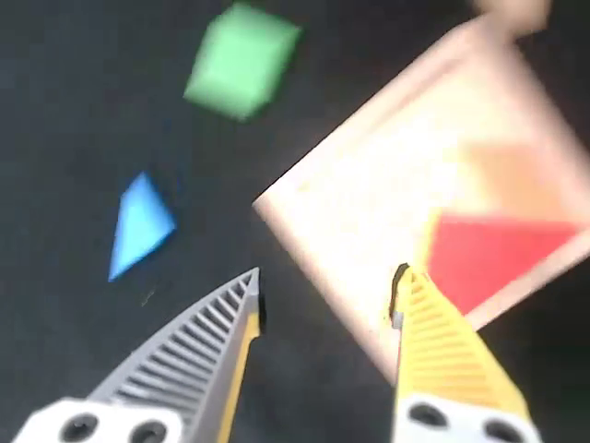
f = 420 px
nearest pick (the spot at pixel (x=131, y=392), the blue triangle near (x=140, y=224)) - The spot at pixel (x=131, y=392)
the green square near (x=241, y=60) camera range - 202mm
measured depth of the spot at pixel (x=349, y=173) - 205mm
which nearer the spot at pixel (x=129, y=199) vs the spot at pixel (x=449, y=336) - The spot at pixel (x=449, y=336)
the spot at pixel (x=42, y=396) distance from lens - 249mm
